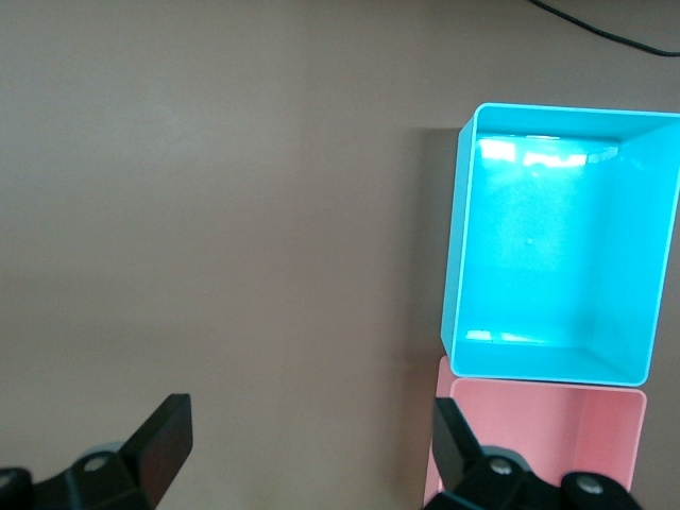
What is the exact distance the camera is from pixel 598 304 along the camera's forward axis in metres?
0.582

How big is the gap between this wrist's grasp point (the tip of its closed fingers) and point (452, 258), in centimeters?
41.8

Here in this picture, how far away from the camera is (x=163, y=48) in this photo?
54.7cm

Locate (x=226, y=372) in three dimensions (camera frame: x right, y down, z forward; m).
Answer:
(-0.172, 0.172, 0.608)

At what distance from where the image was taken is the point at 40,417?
2.038 feet

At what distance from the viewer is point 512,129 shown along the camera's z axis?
0.533 m

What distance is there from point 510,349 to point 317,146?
0.392 metres

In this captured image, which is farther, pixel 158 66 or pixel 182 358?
pixel 182 358

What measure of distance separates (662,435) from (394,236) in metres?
0.504

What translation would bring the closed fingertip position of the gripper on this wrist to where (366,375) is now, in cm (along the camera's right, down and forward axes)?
(4.5, 11.5, 44.2)

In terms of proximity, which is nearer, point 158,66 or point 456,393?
point 158,66

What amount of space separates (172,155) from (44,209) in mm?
203

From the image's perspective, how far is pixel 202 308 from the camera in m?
0.595

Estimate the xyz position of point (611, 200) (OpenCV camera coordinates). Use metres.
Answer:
(0.373, -0.078, 0.566)

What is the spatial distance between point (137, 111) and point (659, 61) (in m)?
0.703

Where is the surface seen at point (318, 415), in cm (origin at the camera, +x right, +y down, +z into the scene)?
(-3.7, 23.9, 61.5)

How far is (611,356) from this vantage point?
549mm

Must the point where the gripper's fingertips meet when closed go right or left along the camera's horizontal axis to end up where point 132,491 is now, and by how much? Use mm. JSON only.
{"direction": "left", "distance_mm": 39}

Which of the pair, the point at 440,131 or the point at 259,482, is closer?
the point at 440,131

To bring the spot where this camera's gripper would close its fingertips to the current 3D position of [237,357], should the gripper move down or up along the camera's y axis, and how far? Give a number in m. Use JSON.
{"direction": "down", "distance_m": 0.089}

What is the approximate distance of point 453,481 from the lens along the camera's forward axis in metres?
0.118

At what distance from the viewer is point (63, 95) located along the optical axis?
1.828ft

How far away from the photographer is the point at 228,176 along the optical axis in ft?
1.869

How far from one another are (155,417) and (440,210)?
497mm

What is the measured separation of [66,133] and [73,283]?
0.211 metres
